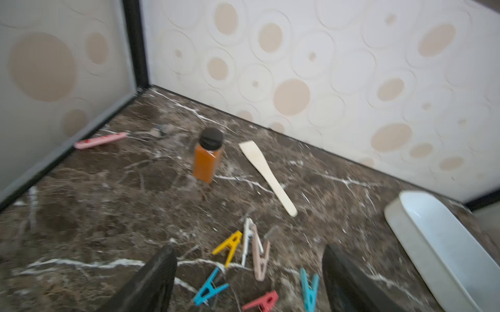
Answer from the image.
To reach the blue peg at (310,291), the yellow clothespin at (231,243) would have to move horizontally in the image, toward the right.
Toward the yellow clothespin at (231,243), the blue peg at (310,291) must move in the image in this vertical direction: up.
